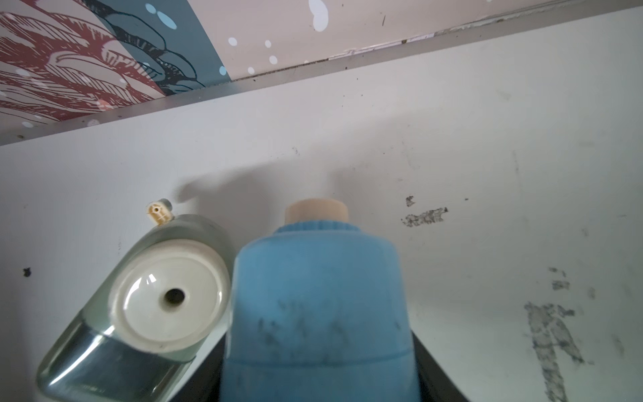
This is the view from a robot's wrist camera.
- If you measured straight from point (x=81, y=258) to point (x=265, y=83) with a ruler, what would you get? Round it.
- 23 centimetres
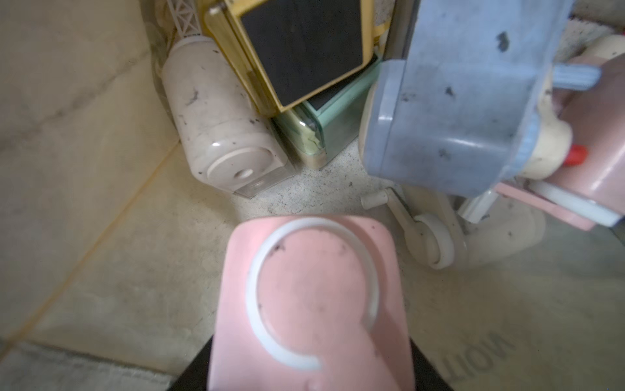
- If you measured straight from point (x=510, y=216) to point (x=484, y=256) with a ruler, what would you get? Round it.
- 3 centimetres
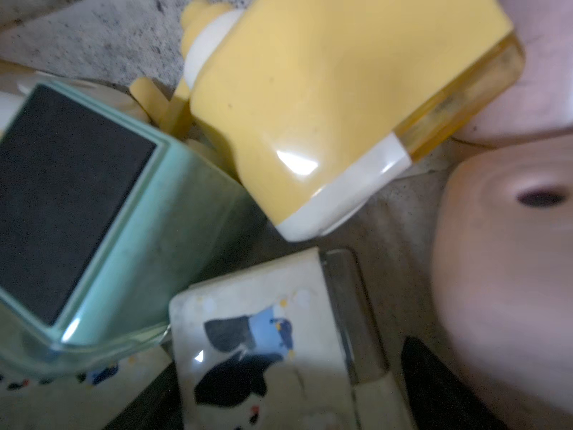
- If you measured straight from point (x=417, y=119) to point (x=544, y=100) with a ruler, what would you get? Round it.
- 4 centimetres
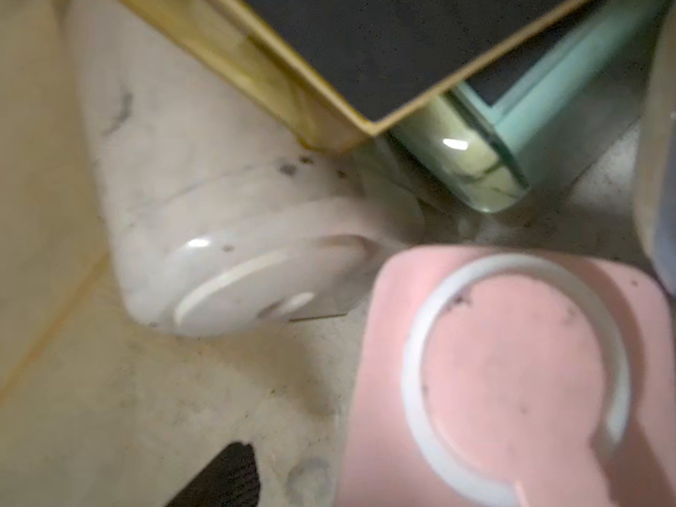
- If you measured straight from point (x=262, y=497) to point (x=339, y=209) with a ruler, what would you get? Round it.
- 9 centimetres
